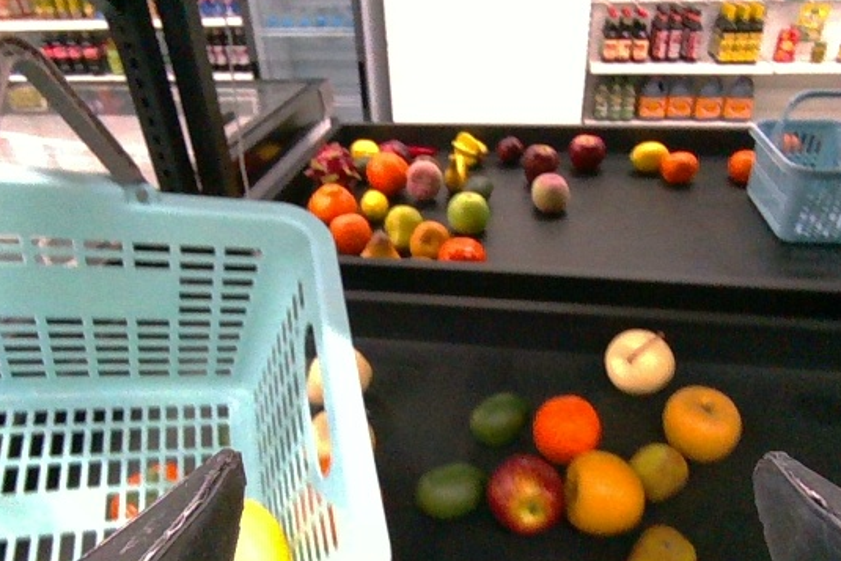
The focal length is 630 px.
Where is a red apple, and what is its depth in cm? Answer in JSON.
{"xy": [525, 495], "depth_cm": 65.3}
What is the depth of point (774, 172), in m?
1.170
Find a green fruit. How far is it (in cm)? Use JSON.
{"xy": [448, 491], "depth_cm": 68.1}
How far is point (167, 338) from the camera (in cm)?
49.7
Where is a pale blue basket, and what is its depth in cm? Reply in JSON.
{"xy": [818, 181], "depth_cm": 109.2}
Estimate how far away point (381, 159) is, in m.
1.424
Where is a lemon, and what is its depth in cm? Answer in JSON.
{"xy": [648, 154], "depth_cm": 149.3}
